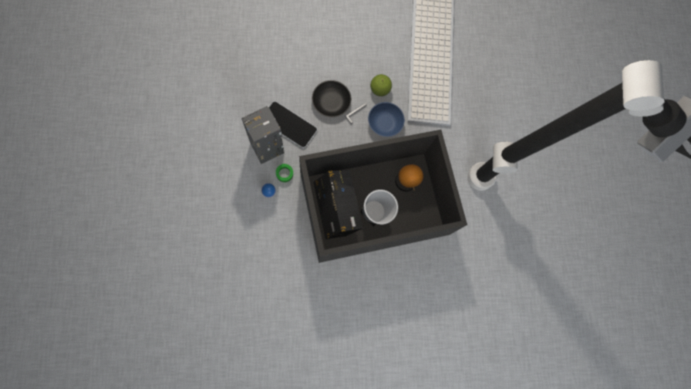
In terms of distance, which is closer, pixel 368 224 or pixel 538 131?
pixel 538 131

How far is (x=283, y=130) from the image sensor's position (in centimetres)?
146.3

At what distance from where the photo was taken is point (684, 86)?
5.236 feet

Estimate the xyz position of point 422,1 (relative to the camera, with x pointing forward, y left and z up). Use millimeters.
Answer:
(1585, -242, 606)

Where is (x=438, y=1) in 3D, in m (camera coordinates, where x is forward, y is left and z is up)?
(1.586, -0.293, 0.609)

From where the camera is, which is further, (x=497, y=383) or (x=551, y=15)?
(x=551, y=15)

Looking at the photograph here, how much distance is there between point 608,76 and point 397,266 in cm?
91.2

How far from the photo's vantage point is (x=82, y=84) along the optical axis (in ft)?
4.794

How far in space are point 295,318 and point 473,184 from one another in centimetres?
62.5

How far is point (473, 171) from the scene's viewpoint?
4.740 feet

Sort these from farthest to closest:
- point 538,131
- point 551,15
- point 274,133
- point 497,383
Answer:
point 551,15, point 497,383, point 274,133, point 538,131

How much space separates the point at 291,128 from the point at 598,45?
3.344 feet

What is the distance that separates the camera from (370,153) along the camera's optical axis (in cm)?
134.9

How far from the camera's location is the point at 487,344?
4.498 ft

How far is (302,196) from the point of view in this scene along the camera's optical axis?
1430 millimetres

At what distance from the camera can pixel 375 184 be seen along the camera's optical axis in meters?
1.449

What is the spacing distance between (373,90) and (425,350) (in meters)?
0.746
